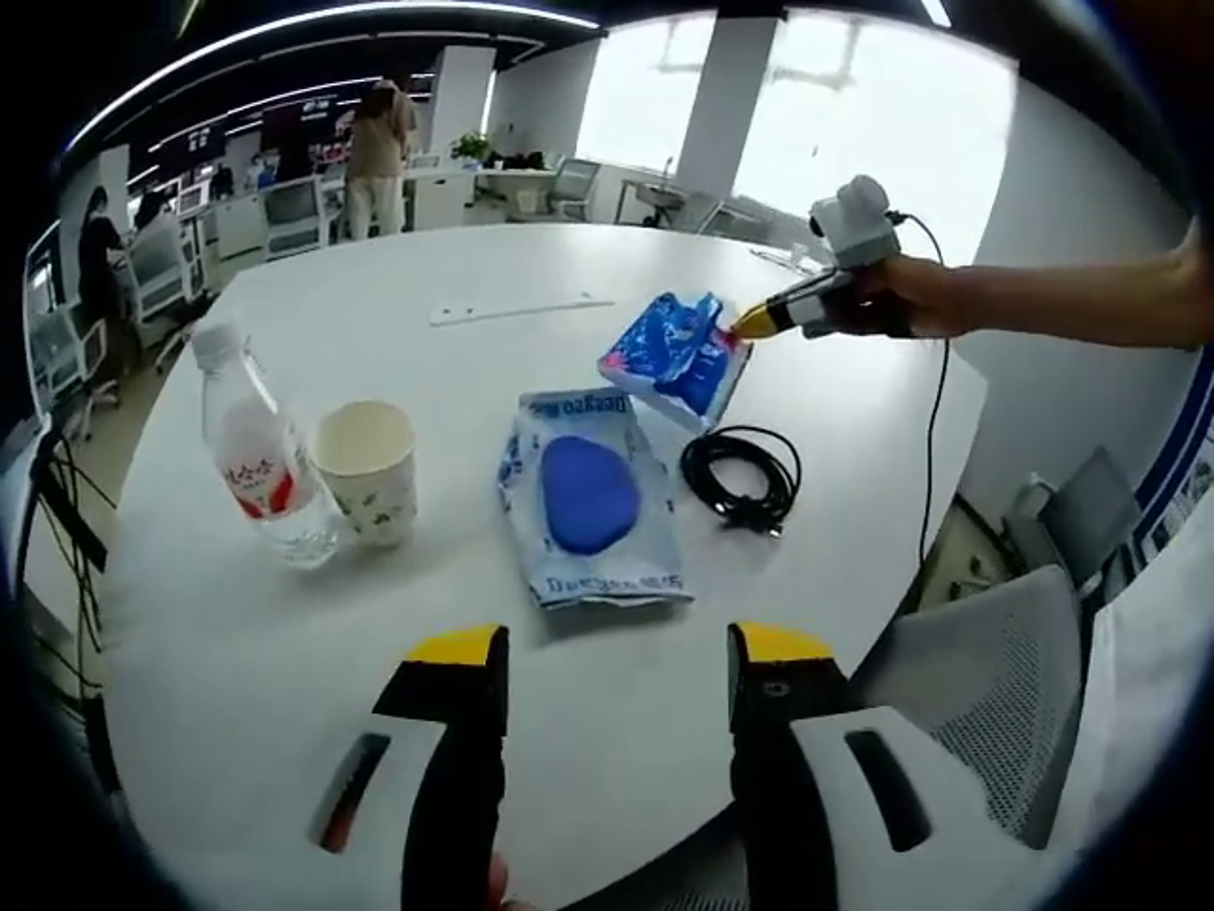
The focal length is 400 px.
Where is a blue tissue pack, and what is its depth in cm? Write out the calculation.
Position in the image: (676, 359)
Endpoints: (634, 322), (735, 383)
Size in pixels = sqrt((735 - 634)**2 + (383 - 322)**2) = 118 px
True size ~ 10.2 cm
Distance = focal length * true size / size in pixels = 400 * 10.2 / 118 = 34.6 cm
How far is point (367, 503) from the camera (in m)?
0.20
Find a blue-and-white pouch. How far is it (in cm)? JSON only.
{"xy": [638, 570], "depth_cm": 26.3}
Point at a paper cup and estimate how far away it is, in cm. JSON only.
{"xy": [365, 437], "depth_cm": 22.4}
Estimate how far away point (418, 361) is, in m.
0.40
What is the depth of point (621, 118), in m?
2.98
